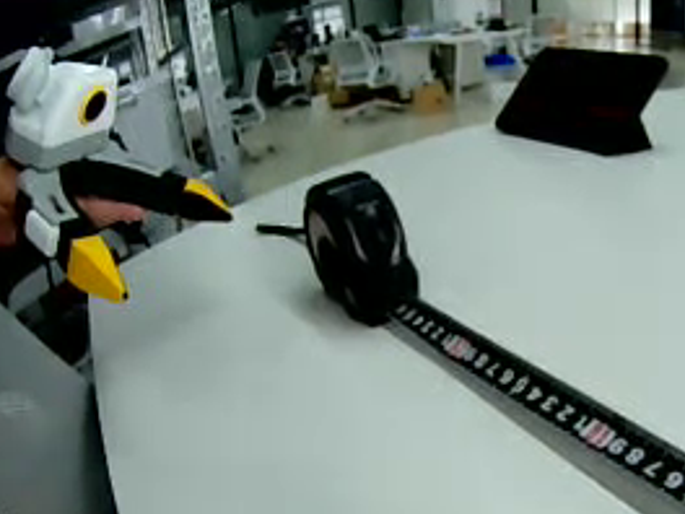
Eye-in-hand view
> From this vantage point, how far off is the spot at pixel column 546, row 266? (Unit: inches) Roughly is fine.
14 in
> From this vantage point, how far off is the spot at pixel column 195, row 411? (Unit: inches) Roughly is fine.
12 in
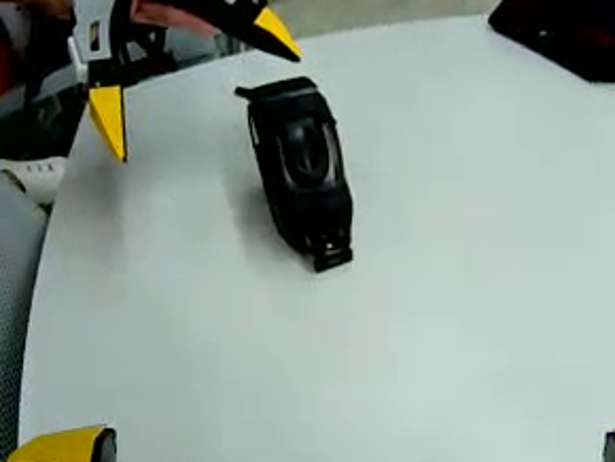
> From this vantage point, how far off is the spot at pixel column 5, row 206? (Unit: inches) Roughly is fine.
12 in
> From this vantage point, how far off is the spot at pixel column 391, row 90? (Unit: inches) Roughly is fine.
16 in
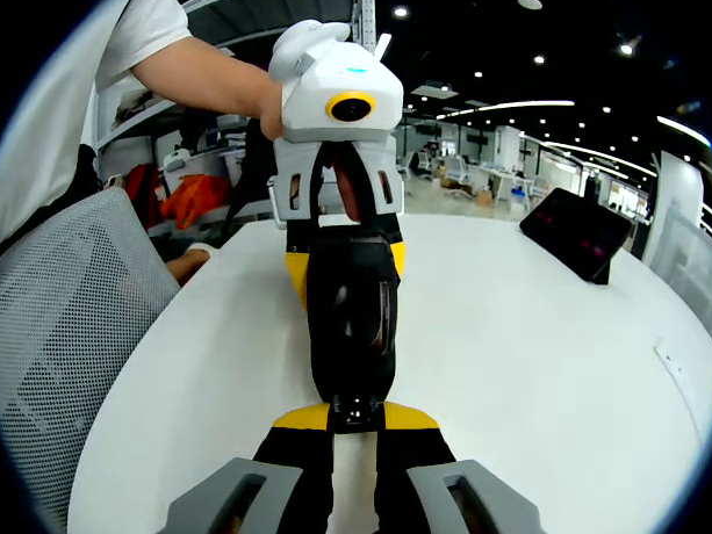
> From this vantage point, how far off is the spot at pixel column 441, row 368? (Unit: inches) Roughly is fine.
6 in
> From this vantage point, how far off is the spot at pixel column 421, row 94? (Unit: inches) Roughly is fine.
170 in
